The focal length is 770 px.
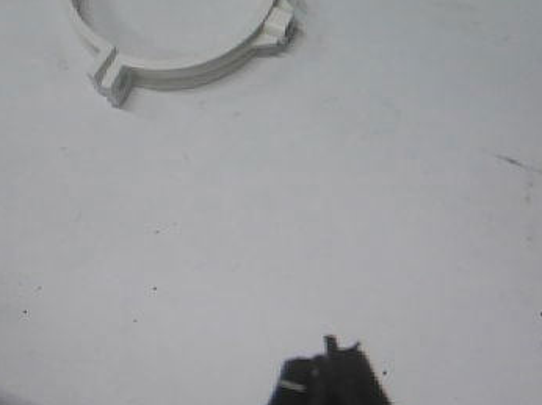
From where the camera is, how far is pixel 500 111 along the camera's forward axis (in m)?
0.405

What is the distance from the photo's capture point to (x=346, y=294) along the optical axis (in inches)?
14.75

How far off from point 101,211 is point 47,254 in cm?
3.3

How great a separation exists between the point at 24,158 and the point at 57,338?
0.098 meters

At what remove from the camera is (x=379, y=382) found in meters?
0.359

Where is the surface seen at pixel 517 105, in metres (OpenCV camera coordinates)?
(0.132, -0.052, 0.406)

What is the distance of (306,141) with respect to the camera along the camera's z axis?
1.330ft

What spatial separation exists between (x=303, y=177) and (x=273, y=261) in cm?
4.8

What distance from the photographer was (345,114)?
40.9 cm

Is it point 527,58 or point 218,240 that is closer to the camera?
point 218,240

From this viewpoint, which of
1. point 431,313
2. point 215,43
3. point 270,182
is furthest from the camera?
point 215,43

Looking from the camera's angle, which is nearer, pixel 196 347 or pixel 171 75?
pixel 196 347

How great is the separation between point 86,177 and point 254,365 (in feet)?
0.428

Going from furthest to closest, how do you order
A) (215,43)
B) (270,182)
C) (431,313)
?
(215,43) → (270,182) → (431,313)

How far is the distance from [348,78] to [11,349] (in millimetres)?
218

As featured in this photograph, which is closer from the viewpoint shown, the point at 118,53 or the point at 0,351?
the point at 0,351

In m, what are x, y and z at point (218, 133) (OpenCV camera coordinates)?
(-0.028, -0.036, 0.409)

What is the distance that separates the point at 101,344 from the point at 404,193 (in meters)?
0.167

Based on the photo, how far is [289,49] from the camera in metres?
0.426

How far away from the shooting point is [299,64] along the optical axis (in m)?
0.422

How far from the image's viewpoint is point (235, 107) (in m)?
0.415

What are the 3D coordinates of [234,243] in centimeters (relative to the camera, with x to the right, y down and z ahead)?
(-1.8, 2.0, 38.7)

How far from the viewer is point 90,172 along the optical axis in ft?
1.327
